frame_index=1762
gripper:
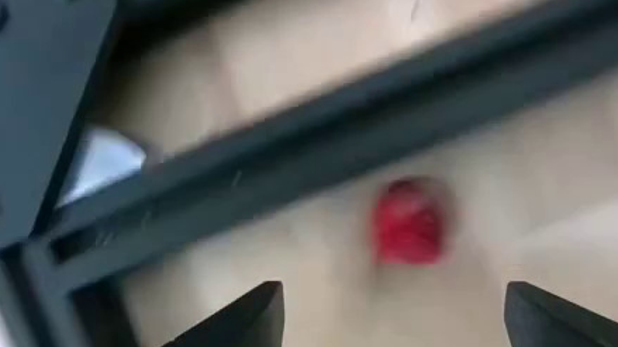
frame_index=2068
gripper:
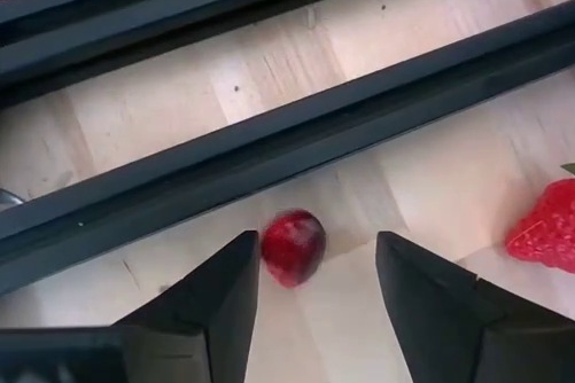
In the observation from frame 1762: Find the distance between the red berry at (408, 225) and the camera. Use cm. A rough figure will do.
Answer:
About 11 cm
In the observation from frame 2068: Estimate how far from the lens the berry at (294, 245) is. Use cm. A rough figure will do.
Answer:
About 11 cm
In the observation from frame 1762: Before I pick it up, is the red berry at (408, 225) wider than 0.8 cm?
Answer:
Yes
